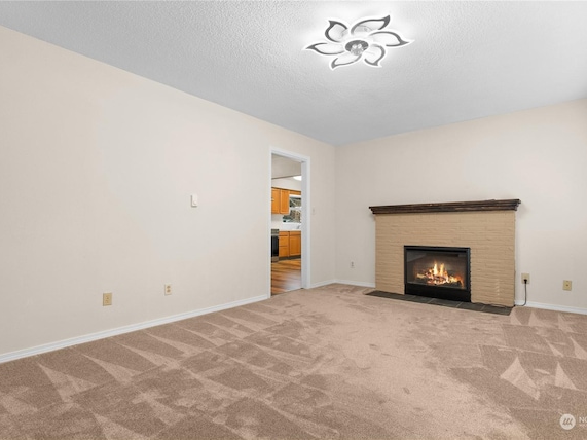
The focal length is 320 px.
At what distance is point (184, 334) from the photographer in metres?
2.93

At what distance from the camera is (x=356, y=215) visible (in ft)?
17.8

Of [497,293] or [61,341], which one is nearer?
[61,341]

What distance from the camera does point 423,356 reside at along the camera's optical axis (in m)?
2.36

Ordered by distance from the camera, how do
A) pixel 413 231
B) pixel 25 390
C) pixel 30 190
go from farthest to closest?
pixel 413 231 > pixel 30 190 > pixel 25 390

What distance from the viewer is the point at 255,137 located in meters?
4.33

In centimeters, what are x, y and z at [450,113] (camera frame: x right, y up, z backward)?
(198, 134, -400)

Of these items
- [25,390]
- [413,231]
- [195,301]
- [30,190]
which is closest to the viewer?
[25,390]

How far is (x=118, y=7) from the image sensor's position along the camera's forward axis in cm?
218

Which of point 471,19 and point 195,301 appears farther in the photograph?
point 195,301

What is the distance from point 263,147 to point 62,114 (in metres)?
2.28

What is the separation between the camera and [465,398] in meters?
1.76

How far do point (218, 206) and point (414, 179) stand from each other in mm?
2891

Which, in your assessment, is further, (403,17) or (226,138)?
(226,138)

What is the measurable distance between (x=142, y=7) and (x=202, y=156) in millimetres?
1664

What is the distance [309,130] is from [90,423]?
4.11 m

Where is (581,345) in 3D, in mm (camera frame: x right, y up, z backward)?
(2303, -1007, -2501)

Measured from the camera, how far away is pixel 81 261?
2769 mm

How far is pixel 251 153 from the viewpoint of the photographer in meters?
4.27

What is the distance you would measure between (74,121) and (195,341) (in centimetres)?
207

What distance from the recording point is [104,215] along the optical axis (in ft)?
9.52

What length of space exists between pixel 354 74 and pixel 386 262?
289 cm

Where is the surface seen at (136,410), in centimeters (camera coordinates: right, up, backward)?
(-81, -99, -172)
